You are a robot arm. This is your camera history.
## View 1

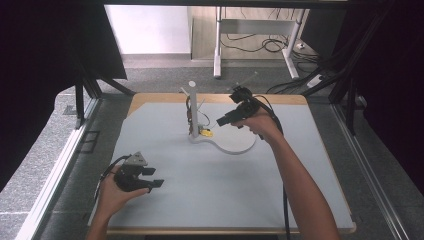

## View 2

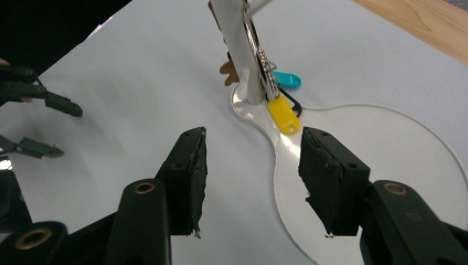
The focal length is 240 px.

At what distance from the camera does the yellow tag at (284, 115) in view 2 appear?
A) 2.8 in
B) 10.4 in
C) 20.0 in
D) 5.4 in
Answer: B
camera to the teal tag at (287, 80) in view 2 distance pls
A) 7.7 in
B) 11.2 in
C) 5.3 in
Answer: B
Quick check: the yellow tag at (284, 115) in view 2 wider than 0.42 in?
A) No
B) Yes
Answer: B
